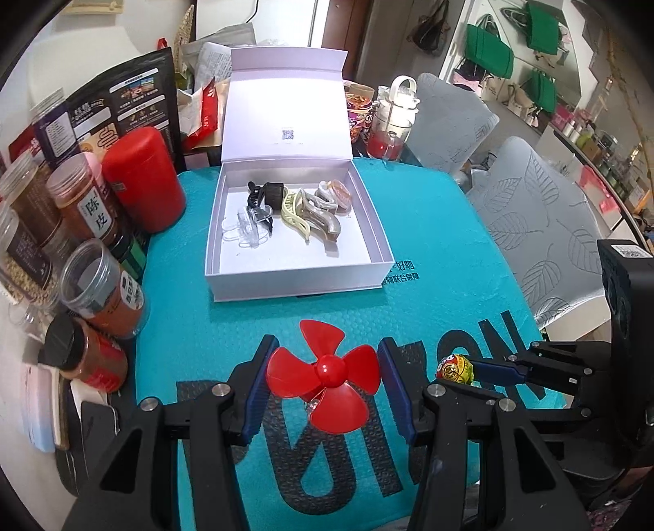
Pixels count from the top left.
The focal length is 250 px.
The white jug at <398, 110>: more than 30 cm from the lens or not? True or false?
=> true
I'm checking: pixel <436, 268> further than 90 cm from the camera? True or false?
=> false
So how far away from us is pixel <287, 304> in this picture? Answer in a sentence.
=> The camera sees pixel <287, 304> at a depth of 30.6 cm.
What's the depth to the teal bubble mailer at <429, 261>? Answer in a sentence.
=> The range from the camera to the teal bubble mailer at <429, 261> is 37.8 cm.
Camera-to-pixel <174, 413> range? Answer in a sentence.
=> The camera sees pixel <174, 413> at a depth of 6.6 cm.
